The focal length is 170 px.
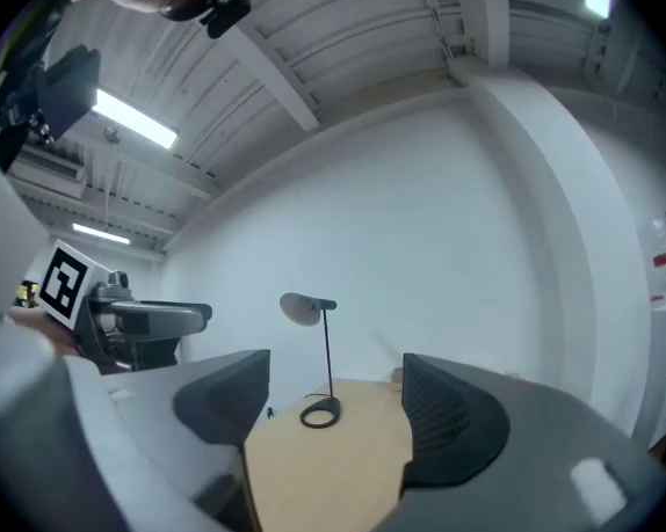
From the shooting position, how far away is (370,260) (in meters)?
0.986

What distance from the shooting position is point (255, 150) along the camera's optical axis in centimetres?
173.9

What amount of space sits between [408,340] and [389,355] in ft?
0.433

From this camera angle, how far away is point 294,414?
1.791 ft

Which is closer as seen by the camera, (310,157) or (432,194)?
(432,194)

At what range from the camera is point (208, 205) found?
2065mm

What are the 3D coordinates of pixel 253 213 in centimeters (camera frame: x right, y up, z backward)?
(-77.6, 51.3, -159.9)

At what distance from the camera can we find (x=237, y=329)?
1.414 m

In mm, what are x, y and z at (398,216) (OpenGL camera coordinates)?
(375, 287, -954)

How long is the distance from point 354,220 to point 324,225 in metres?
0.218

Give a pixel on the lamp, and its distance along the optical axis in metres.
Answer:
(320,415), 0.533 metres

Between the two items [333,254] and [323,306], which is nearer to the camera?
[323,306]

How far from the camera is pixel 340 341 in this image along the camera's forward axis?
3.194 ft

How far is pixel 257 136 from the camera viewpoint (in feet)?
5.134

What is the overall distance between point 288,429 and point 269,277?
1050 millimetres

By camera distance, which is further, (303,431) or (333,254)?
(333,254)

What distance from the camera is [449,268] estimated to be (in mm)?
785

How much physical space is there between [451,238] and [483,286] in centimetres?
28.9
